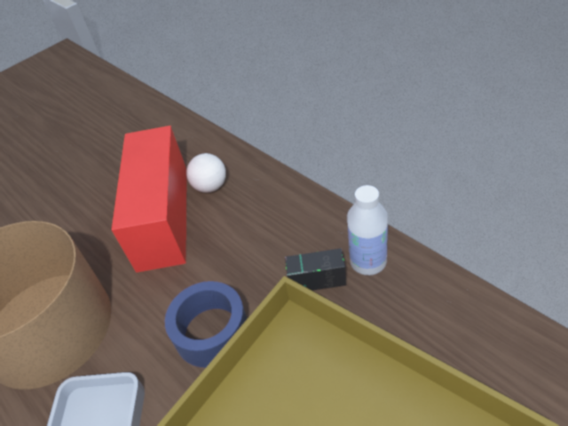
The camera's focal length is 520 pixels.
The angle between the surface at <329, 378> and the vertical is 90°.
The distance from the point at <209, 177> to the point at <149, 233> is 6 inches.
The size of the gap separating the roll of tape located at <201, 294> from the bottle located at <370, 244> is 7 inches.
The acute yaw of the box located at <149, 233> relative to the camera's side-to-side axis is 83°.
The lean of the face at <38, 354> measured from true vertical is 1°.
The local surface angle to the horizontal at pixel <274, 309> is 89°.
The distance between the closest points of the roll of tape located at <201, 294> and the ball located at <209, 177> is 8 inches.
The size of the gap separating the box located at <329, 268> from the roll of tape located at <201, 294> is 3 inches.
